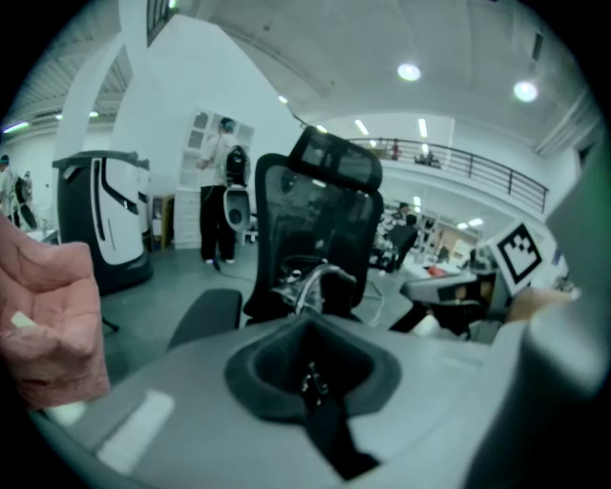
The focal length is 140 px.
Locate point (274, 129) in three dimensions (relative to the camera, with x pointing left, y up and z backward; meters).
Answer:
(0.566, 2.016, -2.103)

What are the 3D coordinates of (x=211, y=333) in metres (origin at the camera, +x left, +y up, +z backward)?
(0.125, -0.118, -0.150)

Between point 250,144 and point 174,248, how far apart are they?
1867 mm

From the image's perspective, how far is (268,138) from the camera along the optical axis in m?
2.10

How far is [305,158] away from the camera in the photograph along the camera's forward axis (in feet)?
1.36

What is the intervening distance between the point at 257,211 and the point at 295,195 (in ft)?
0.44

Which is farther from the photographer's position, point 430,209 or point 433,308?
point 430,209

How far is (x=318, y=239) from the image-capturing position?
488 mm

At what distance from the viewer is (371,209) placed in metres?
0.57

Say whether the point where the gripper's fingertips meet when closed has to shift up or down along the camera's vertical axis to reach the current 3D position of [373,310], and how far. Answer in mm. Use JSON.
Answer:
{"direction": "down", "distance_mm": 669}

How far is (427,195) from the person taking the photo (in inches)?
128.44

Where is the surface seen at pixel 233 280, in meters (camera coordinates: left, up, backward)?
(0.735, -0.365, -1.328)

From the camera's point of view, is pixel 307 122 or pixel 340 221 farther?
pixel 307 122

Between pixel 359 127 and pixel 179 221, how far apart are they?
554.5 cm

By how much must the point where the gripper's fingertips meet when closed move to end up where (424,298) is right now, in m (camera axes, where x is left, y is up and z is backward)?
(-0.142, -0.016, -0.037)

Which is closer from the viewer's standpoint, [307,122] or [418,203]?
[418,203]

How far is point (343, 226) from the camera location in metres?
0.52

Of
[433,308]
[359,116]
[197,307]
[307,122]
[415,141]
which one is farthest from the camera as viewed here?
[307,122]

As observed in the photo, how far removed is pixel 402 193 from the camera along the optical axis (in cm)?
376.1

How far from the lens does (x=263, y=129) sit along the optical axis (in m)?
1.97

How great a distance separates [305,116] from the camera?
404.0 cm

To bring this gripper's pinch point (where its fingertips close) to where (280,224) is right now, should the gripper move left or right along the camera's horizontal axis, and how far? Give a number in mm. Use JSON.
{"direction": "left", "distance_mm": 90}

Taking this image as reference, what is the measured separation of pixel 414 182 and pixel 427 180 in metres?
0.35

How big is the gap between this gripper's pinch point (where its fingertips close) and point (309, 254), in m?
0.37

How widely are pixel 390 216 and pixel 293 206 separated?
4051mm

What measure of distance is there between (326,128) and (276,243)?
19.713ft

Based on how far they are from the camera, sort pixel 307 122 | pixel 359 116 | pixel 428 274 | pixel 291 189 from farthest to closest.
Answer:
pixel 307 122 > pixel 359 116 > pixel 428 274 > pixel 291 189
